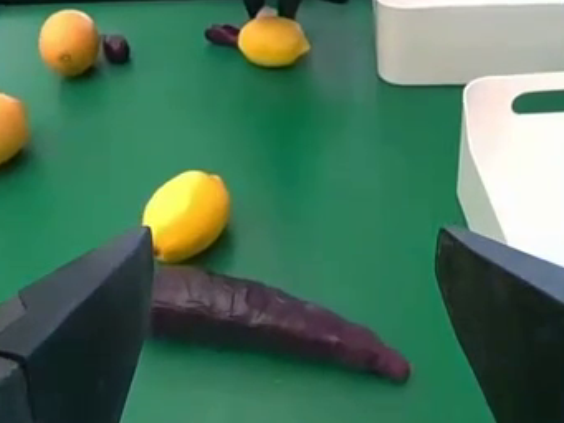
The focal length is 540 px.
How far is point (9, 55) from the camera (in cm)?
59.3
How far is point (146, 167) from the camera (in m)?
0.434
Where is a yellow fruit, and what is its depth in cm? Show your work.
Location: (186, 212)
Edges: (170, 181), (204, 249)
Apparent size = sqrt((204 - 170)**2 + (249 - 181)**2) = 76 px
Physical size ~ 4.9 cm
Depth = focal length * physical size / apparent size = 540 * 4.9 / 76 = 34.8 cm
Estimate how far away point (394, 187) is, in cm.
39.7
